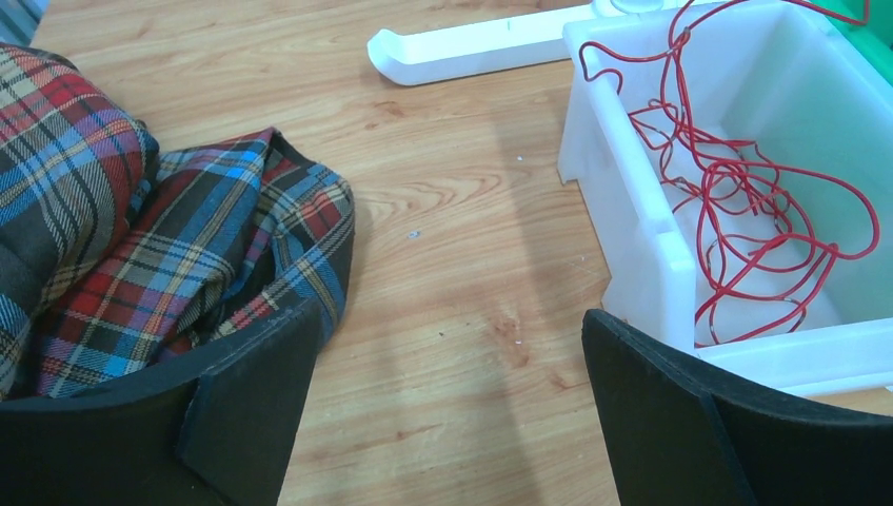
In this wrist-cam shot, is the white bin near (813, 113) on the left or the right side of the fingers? right
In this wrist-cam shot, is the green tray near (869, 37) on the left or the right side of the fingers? right
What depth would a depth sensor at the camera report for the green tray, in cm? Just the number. 20.0
